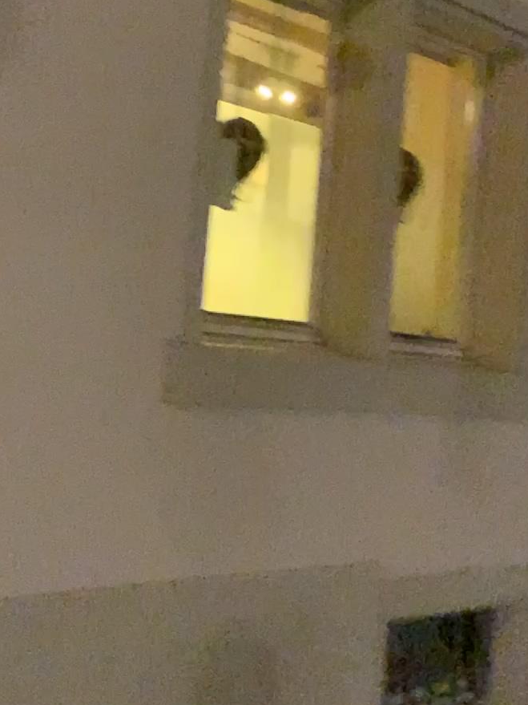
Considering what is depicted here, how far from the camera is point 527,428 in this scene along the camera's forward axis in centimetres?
502

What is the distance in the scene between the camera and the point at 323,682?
4.12 m

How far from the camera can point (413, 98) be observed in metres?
4.81

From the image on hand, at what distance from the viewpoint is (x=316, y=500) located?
13.2 ft

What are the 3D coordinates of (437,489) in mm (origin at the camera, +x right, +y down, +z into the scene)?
(602, 473, 4577)

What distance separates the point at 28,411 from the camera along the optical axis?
312 cm

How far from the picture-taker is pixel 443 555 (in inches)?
183

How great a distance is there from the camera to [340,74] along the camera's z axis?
425cm

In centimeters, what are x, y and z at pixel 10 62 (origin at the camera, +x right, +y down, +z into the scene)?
(-60, -69, 299)

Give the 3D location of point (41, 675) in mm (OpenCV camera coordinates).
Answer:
(-553, 796, 3206)

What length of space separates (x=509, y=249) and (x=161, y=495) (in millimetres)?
1999

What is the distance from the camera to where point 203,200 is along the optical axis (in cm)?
359

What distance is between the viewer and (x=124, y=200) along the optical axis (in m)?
3.32
